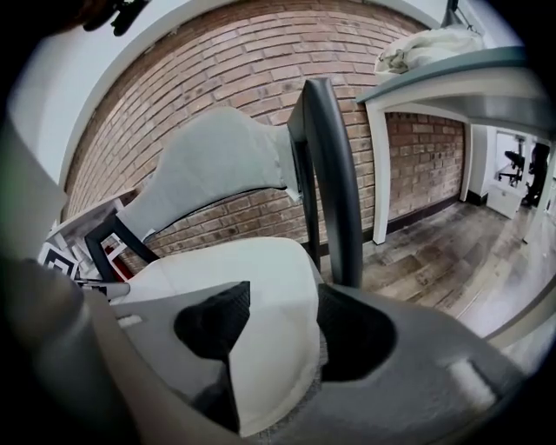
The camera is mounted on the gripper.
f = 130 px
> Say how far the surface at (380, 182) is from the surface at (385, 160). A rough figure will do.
About 10 centimetres apart.
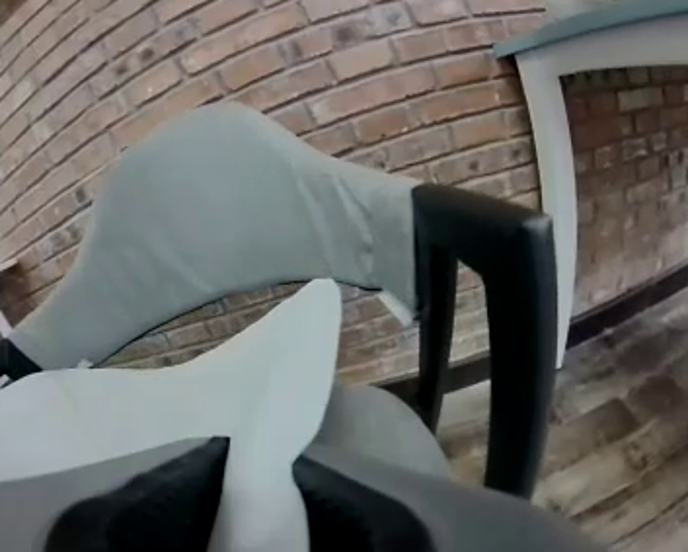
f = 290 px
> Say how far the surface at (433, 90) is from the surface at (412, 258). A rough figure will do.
About 46 centimetres apart.
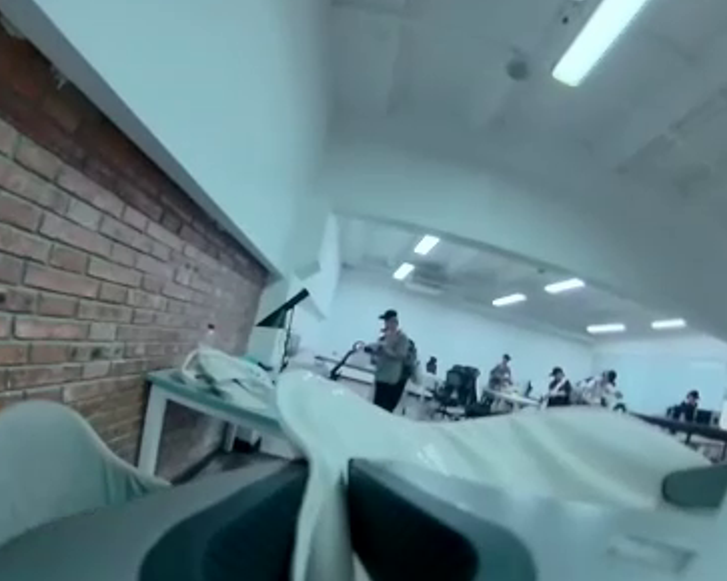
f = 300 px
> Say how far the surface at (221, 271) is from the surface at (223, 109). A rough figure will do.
About 82 centimetres apart.
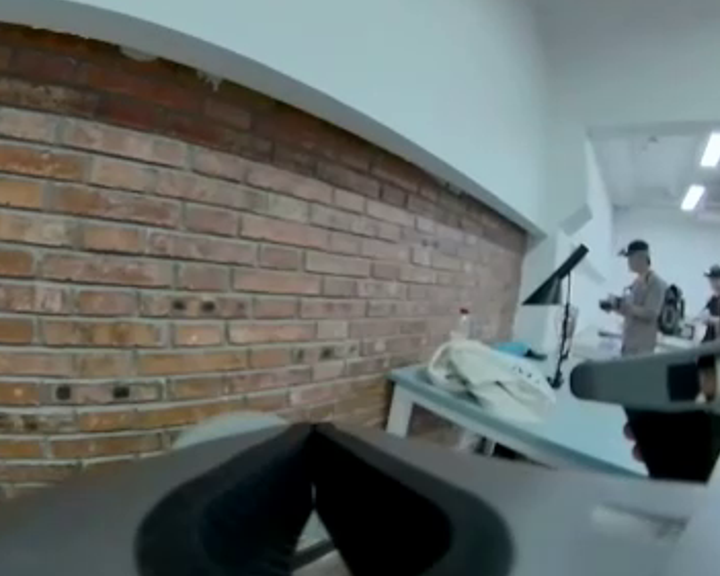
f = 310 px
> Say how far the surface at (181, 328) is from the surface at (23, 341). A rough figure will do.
About 30 centimetres apart.
